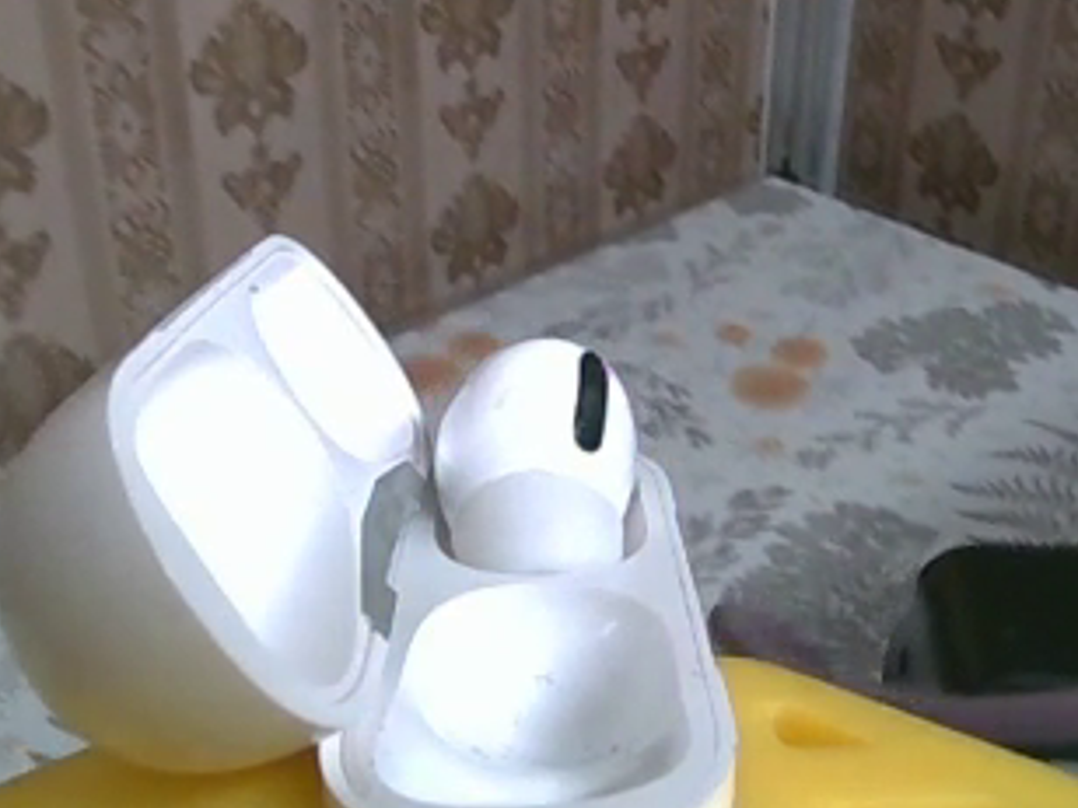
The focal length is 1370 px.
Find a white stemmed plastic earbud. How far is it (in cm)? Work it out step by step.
Position in the image: (540, 435)
Endpoints: (435, 456), (635, 456)
Span in pixels = 635 - 435 = 200 px
Real span ≈ 1.4 cm
Depth = focal length · real span / span in pixels = 1370 · 1.4 / 200 = 9.6 cm
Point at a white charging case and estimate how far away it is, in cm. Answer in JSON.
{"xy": [533, 743], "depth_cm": 6.9}
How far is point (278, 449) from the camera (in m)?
0.077
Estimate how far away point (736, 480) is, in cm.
63.5
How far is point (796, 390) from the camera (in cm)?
70.3
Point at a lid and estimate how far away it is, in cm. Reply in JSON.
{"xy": [183, 515], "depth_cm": 6.2}
